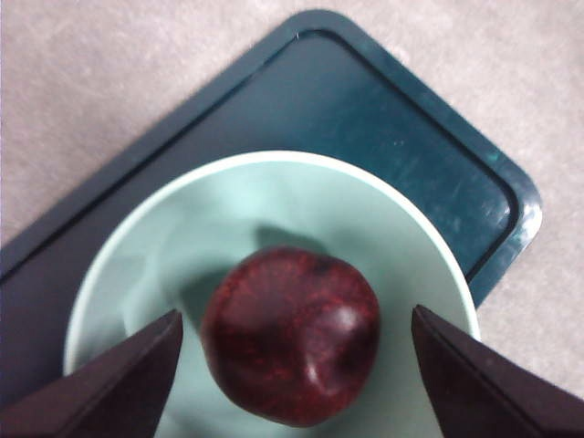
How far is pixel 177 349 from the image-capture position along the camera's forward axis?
119 millimetres

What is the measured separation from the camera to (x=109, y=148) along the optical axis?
0.194 m

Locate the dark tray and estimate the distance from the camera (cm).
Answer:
(365,101), 21.2 cm

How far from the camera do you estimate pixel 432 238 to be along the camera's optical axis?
0.136 metres

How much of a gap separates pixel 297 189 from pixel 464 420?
9.6 cm

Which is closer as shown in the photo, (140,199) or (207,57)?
(140,199)

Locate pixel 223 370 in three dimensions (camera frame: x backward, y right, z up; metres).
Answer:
(-0.130, -0.024, -0.047)

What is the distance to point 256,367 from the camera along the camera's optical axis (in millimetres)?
123

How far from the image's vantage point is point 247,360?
0.407 feet

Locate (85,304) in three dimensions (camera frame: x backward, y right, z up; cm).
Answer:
(-12.3, -6.3, -2.5)

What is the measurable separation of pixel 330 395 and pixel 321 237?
75mm

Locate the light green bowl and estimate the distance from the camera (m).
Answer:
(273,182), 0.157 m

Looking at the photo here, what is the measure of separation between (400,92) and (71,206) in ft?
0.544

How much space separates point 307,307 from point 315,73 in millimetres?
136

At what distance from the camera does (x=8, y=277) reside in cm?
17.3

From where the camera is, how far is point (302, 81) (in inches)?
8.33

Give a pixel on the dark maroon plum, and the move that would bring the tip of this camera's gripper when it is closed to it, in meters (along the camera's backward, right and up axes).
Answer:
(292, 338), offset (0.002, -0.003, -0.005)

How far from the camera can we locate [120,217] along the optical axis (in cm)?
18.5

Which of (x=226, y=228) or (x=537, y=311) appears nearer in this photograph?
(x=226, y=228)

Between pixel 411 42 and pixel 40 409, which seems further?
pixel 411 42
